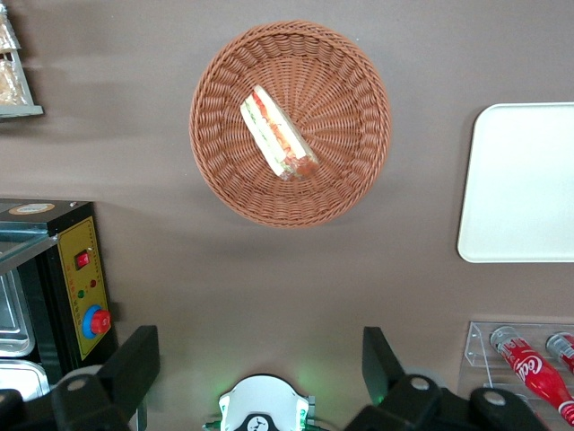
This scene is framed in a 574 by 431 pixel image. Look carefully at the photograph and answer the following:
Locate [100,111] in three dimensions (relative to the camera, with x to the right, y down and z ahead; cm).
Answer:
(-30.8, -17.7, 56.4)

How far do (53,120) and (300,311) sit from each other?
1.775 ft

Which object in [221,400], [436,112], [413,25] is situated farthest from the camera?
[221,400]

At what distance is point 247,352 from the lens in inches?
27.72

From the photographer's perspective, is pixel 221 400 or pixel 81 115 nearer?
pixel 81 115

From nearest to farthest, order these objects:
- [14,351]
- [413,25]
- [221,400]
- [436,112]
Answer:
[413,25] < [436,112] < [14,351] < [221,400]

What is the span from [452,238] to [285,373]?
0.424m

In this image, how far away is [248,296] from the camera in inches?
26.08

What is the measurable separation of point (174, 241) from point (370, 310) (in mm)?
388

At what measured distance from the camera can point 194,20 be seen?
1.693 feet

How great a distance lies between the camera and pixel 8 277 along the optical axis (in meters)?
0.533

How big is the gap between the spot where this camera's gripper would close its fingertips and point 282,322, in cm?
53.5

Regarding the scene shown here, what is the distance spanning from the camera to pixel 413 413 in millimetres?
90

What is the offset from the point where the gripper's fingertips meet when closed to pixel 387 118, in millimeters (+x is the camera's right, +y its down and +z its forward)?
(150, -197, 329)

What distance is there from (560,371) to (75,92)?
101.1cm

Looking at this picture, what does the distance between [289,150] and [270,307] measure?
13.34 inches

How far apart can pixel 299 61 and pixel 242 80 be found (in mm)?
89

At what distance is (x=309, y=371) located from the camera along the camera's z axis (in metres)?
0.712

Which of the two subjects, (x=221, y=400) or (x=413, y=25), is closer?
(x=413, y=25)

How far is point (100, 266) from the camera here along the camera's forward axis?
634mm

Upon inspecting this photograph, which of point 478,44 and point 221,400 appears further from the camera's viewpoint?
point 221,400

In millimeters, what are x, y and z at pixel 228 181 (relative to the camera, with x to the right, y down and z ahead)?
(-98, -61, 558)

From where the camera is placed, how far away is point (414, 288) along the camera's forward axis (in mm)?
642

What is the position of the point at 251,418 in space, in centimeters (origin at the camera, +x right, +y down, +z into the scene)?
(-6.8, 35.5, 61.9)

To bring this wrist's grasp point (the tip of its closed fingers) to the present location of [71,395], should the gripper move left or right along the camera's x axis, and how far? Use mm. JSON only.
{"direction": "left", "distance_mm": 50}

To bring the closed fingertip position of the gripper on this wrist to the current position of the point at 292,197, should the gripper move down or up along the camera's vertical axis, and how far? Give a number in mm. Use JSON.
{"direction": "up", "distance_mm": 89}

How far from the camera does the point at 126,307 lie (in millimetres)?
683
